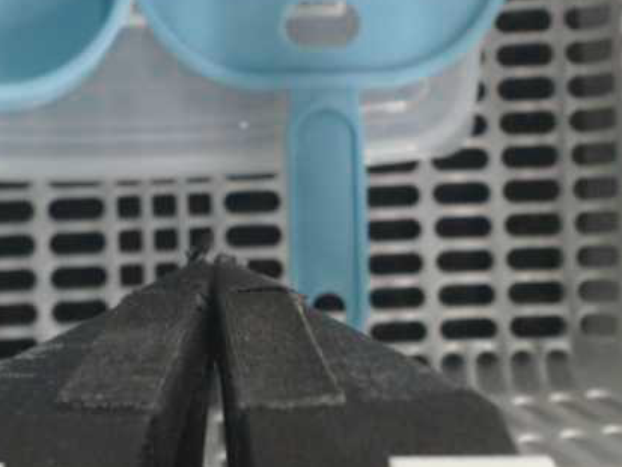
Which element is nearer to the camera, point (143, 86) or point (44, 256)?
point (143, 86)

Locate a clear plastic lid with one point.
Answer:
[222, 127]

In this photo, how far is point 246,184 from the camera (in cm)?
40.3

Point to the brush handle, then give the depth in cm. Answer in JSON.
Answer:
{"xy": [327, 201], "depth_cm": 32.0}

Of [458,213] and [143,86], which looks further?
[458,213]

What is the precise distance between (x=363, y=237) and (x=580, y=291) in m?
0.141

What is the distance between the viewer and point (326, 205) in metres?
0.320

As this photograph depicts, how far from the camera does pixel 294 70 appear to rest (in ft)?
1.050

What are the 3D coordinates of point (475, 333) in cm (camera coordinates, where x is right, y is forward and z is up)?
(7.0, 41.5, -4.3)

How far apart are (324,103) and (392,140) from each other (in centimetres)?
2.9

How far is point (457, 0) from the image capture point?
0.325 m

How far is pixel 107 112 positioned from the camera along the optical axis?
32.1cm

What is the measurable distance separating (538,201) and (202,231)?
144 millimetres

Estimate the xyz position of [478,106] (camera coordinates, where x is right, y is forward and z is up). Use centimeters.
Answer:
(7.1, 41.4, 5.4)

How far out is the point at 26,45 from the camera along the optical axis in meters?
0.314

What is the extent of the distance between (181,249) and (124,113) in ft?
0.301

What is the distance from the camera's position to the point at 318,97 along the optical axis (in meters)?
0.318

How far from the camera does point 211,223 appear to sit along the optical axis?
1.312 feet
